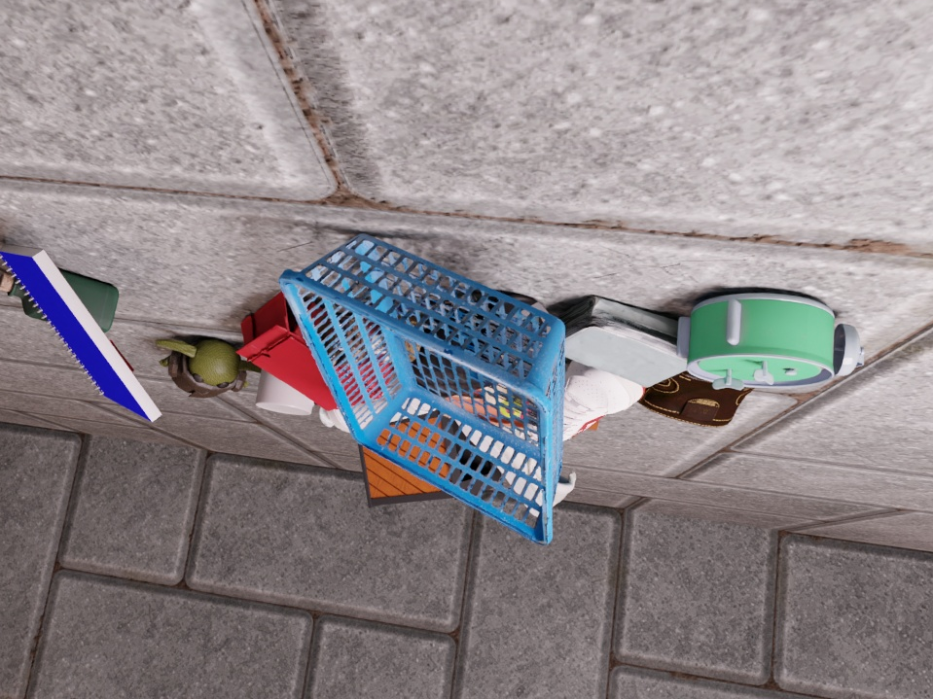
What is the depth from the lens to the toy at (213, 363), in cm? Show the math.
Edges: (167, 369), (259, 369)
Actual size across the line of sight ≈ 14.1 cm
Apparent size = 259 - 167 = 92 px
Focal length ≈ 890 px
Distance = focal length · actual size / apparent size = 890 · 14.1 / 92 = 136.4 cm
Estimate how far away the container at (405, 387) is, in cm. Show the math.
Edges: (279, 286), (560, 439)
Actual size across the line of sight ≈ 30.8 cm
Apparent size = √((560 - 279)² + (439 - 286)²) = 320 px
Distance = focal length · actual size / apparent size = 890 · 30.8 / 320 = 85.7 cm
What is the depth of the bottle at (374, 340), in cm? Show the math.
Edges: (319, 333), (418, 344)
Actual size across the line of sight ≈ 11.1 cm
Apparent size = √((418 - 319)² + (344 - 333)²) = 100 px
Distance = focal length · actual size / apparent size = 890 · 11.1 / 100 = 98.8 cm
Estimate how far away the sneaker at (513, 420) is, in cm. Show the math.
Edges: (472, 391), (564, 499)
Actual size across the line of sight ≈ 21.3 cm
Apparent size = √((564 - 472)² + (499 - 391)²) = 142 px
Distance = focal length · actual size / apparent size = 890 · 21.3 / 142 = 133.5 cm
